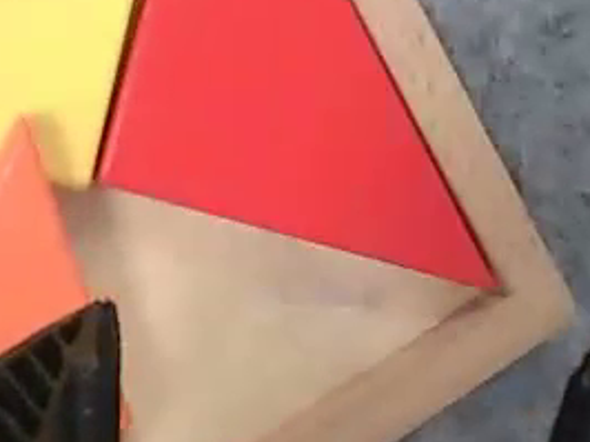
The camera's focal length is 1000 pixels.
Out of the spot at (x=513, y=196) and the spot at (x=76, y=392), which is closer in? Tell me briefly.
The spot at (x=76, y=392), I think.

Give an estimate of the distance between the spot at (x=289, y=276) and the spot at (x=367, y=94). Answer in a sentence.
I get 3.3 cm.

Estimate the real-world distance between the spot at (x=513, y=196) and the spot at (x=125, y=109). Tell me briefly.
Straight line: 6.8 cm.

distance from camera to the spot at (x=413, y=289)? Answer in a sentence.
It's 17.8 cm away.

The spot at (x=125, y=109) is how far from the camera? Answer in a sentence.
The spot at (x=125, y=109) sits about 15.3 cm away.

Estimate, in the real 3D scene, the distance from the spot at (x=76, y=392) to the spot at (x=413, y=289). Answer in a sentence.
That's roughly 8.0 cm.

